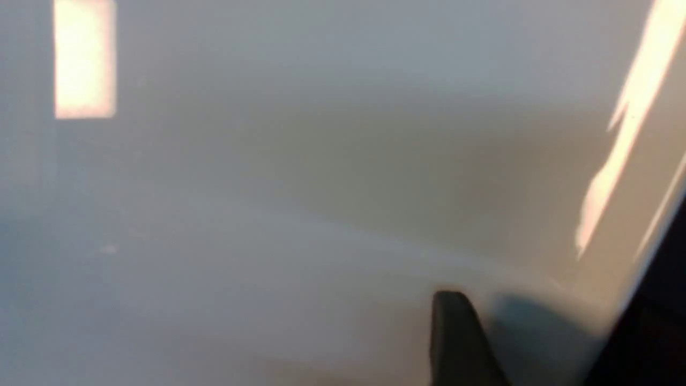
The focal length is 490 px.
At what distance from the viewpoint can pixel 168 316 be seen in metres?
0.153

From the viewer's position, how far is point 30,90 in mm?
151

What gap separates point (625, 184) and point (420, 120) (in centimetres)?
4.9

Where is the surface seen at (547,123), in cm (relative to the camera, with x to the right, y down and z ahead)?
(4.5, -1.8, 11.3)

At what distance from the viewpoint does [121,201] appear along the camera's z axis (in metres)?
0.149

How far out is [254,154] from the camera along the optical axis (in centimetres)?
13.4

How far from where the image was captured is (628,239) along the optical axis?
113 millimetres

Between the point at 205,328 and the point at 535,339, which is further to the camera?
the point at 205,328

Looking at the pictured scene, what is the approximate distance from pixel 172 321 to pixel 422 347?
79 mm

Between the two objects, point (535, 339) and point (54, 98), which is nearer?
point (535, 339)

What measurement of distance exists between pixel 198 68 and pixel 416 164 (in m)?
0.065

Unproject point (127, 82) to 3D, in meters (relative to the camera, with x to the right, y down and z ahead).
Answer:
(-0.065, -0.034, 0.140)

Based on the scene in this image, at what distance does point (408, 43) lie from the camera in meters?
0.117

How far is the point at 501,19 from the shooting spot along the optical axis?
0.110m

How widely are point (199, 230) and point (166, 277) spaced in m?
0.020

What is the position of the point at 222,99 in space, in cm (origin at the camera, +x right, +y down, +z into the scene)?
(-3.6, -2.8, 13.3)

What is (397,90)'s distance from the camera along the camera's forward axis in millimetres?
119

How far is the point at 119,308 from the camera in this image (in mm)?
158

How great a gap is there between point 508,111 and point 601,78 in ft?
0.067

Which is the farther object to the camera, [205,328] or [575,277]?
[205,328]

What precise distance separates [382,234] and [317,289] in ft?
0.084
